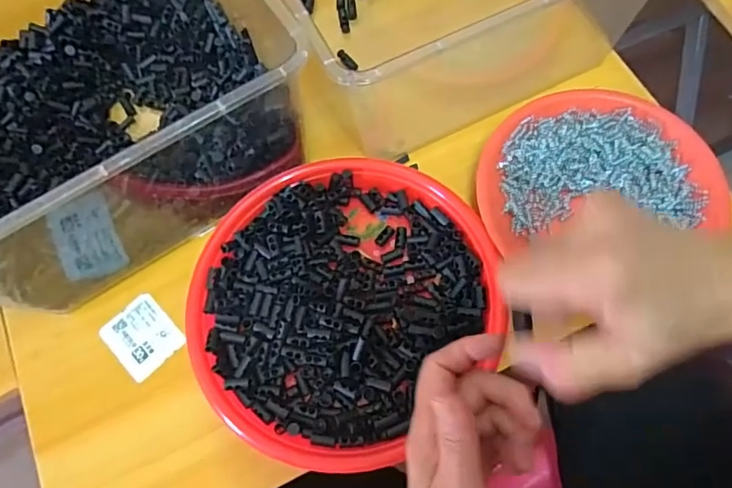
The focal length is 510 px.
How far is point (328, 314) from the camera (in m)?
0.39
